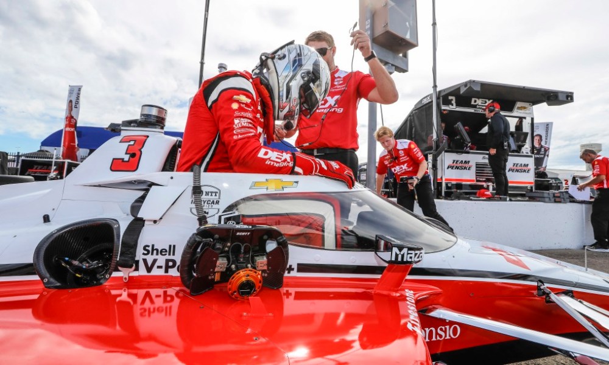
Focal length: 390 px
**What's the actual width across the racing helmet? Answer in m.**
~0.26 m.

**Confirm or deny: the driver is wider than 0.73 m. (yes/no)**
No.

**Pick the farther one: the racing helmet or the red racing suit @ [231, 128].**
The racing helmet.

